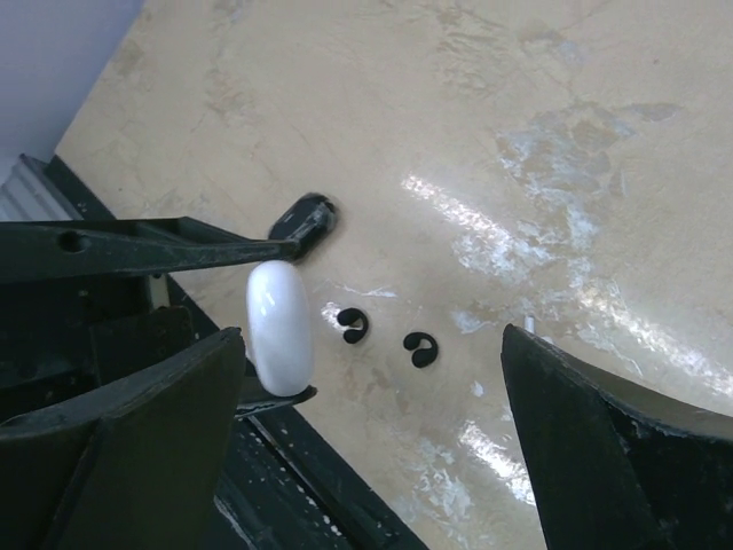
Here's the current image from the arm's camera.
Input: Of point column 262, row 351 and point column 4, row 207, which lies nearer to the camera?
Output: Point column 262, row 351 is closer.
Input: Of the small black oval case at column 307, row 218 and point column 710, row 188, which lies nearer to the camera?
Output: Point column 710, row 188 is closer.
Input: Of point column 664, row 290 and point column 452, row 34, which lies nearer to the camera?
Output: Point column 664, row 290 is closer.
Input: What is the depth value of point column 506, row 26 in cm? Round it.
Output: Close to 35 cm.
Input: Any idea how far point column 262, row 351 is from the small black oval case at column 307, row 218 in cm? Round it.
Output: Looks like 21 cm.
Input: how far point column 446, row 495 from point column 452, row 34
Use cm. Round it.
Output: About 36 cm.
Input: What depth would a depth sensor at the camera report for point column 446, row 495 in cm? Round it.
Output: Point column 446, row 495 sits about 31 cm away.
